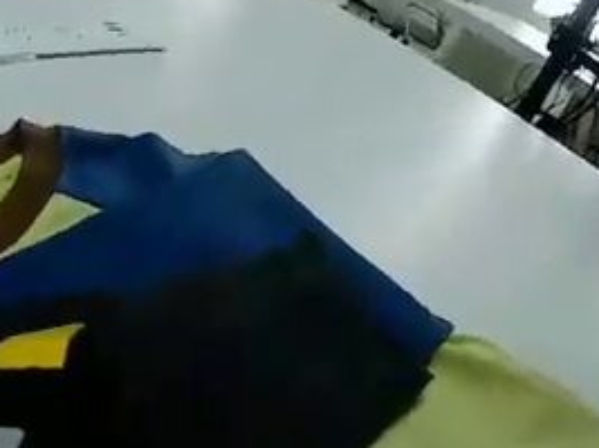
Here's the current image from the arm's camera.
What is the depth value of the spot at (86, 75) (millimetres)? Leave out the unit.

271

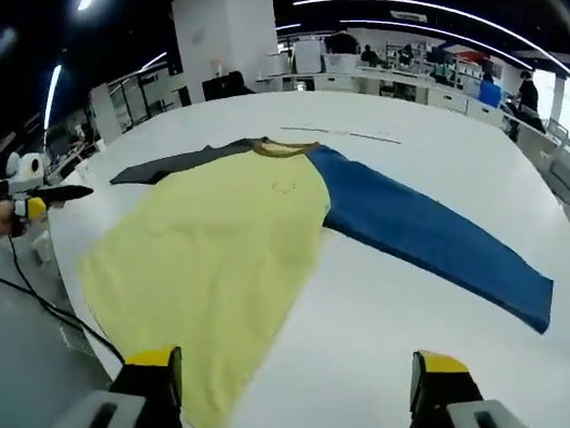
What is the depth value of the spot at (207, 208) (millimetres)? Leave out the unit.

305

